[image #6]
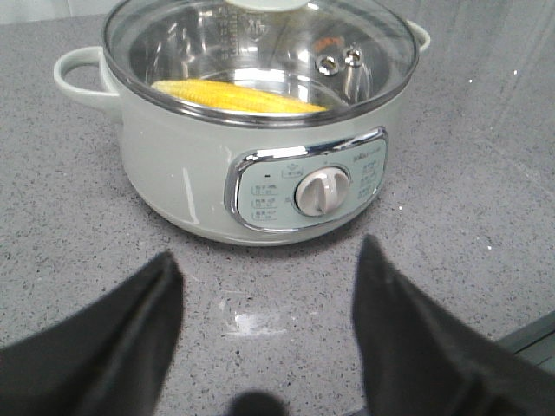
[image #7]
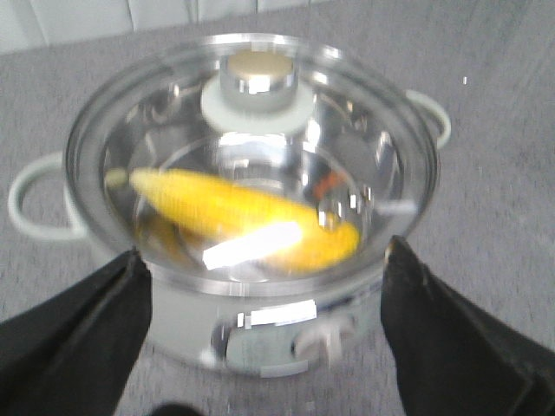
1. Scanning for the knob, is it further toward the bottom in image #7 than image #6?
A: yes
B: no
B
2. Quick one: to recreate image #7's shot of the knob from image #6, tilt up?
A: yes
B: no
B
